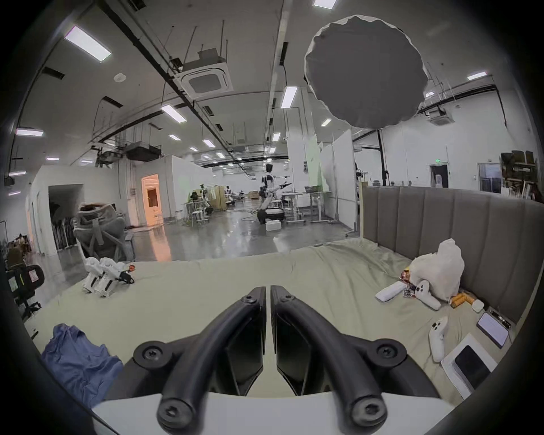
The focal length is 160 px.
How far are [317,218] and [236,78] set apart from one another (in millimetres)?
5148

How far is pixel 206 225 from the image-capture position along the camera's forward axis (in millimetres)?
4735

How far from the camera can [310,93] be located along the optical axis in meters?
5.096

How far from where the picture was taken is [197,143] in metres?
6.579

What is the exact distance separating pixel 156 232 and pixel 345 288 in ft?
18.500

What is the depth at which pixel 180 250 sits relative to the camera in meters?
2.680

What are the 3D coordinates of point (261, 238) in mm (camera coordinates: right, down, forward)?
(-208, 376, 3005)

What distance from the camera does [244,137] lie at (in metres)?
7.222

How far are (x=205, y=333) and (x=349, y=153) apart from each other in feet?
9.362

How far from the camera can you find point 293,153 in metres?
5.678

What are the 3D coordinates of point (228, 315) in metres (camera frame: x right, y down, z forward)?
(-0.021, 0.047, 0.066)

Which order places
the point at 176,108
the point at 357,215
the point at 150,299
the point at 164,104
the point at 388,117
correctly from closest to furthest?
the point at 150,299 < the point at 388,117 < the point at 357,215 < the point at 164,104 < the point at 176,108

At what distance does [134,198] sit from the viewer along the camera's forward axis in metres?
5.451

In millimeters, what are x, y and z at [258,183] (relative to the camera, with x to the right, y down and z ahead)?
(-640, -1543, 7151)

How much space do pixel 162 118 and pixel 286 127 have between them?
16.657 ft

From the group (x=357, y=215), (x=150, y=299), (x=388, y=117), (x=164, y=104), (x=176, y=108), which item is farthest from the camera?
(x=176, y=108)

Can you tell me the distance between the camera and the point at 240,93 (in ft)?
15.704

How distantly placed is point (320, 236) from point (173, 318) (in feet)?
8.412

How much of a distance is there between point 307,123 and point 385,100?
559.7 centimetres

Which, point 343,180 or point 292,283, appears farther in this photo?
point 343,180

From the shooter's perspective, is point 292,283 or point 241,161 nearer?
point 292,283

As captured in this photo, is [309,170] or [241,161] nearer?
[309,170]

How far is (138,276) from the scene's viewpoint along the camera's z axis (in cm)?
68.0
